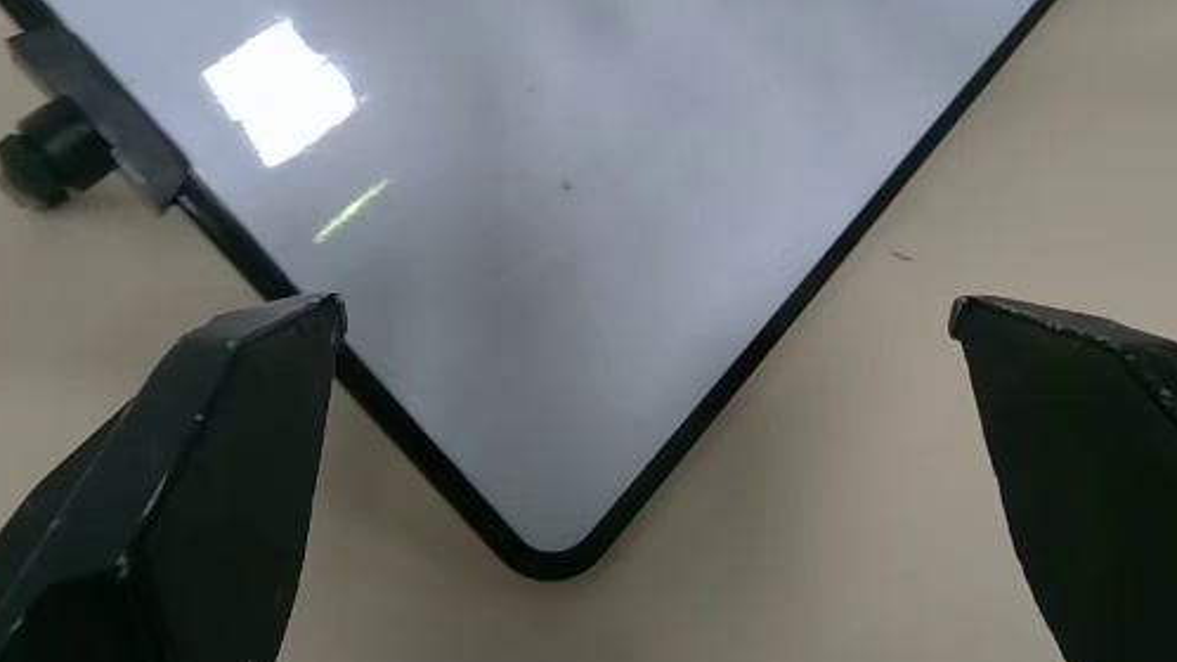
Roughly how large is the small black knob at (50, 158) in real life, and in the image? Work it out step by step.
Real size: about 1.2 cm
Edge pixels: (19, 121), (78, 192)
Apparent size = sqrt((78 - 19)^2 + (192 - 121)^2) = 92 px
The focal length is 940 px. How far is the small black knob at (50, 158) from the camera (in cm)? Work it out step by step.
Distance = focal length * real size / apparent size = 940 * 1.2 / 92 = 12.3 cm
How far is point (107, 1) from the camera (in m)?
0.140
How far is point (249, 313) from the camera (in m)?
0.095
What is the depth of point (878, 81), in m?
0.202
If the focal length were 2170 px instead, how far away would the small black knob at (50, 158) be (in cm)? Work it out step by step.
Distance = focal length * real size / apparent size = 2170 * 1.2 / 92 = 28.3 cm
